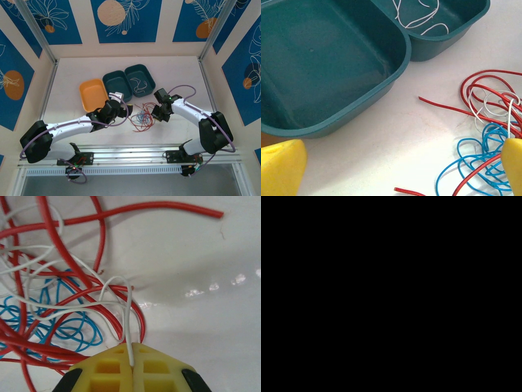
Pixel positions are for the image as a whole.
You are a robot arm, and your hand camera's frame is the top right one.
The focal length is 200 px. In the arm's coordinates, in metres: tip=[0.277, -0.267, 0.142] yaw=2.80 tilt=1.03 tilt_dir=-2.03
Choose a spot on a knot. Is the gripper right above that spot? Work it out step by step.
Knot: pixel (494, 122)
Going straight down, the gripper lands at: (380, 177)
Offset right in the picture: about 0.139 m
Offset up in the picture: about 0.061 m
Picture right, in the arm's axes = (cos(yaw), sin(yaw)) = (cos(2.80), sin(2.80)) = (-0.942, 0.335)
Picture up, in the arm's axes = (-sin(yaw), cos(yaw)) = (-0.335, -0.942)
Move = offset right * picture right + offset up * picture up = 0.139 * (-0.942, 0.335) + 0.061 * (-0.335, -0.942) = (-0.151, -0.011) m
Target = tip + move = (0.277, -0.267) + (-0.151, -0.011) = (0.126, -0.278) m
Length of the move = sqrt((-0.151)^2 + (-0.011)^2) = 0.151 m
Lined up (within 0.02 m)? 0.151 >= 0.02, so no
